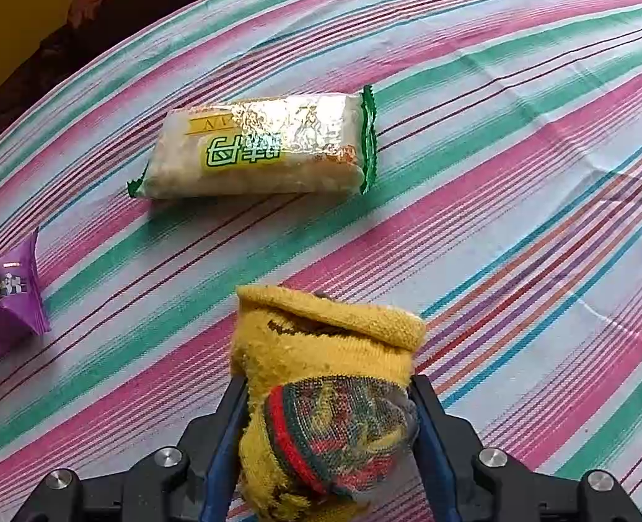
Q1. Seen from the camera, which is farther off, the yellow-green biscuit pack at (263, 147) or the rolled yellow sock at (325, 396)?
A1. The yellow-green biscuit pack is more distant.

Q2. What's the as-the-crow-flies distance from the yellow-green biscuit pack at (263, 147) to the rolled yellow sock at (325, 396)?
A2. Around 10.2 cm.

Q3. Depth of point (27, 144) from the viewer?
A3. Around 21.1 cm.

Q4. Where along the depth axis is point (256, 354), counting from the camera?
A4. Maybe 10.5 cm.

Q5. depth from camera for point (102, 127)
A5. Point (102, 127) sits about 19.8 cm away.

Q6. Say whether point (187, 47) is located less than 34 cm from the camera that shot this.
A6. Yes.

